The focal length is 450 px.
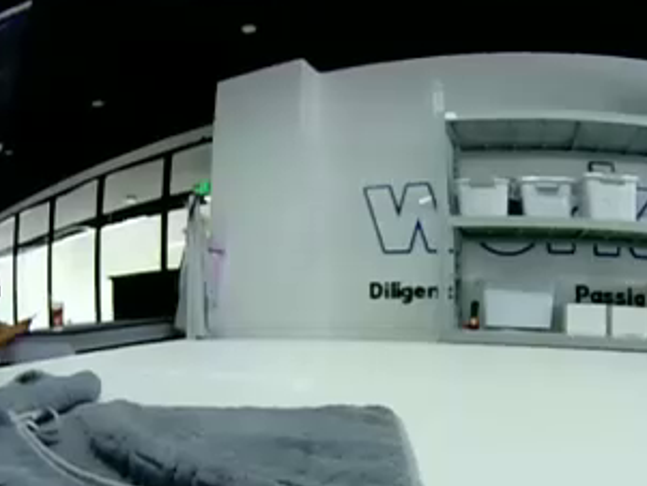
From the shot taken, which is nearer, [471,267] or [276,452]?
[276,452]

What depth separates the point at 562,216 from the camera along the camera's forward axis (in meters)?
2.070

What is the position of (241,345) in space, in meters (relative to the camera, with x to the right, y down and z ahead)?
(-0.208, 0.253, 1.122)

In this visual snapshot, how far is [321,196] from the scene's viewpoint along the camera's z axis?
10.042 ft

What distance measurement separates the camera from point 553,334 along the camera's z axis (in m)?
1.993

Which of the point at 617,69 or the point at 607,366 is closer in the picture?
the point at 607,366

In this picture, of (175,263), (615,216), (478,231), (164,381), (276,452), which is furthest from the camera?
(175,263)

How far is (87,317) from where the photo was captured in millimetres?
4587

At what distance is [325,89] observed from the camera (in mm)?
3198

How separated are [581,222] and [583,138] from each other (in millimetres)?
657

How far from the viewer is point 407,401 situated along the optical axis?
1.451 feet

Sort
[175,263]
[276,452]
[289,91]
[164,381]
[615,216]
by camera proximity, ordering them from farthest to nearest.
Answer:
[175,263] → [289,91] → [615,216] → [164,381] → [276,452]

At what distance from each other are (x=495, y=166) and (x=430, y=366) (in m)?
2.245

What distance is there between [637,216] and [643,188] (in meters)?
0.193

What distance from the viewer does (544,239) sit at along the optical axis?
8.171ft

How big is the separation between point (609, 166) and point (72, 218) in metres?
5.279

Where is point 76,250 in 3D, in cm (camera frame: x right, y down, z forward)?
(-284.9, -8.4, 477.8)

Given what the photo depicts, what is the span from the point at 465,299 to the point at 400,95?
1436 millimetres

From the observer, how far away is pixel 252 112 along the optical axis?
316.9cm

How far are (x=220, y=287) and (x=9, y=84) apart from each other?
8.004 feet

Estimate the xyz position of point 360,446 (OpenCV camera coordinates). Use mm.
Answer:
(24, 131, 273)

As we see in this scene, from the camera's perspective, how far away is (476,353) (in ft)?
2.891

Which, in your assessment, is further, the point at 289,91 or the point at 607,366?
the point at 289,91
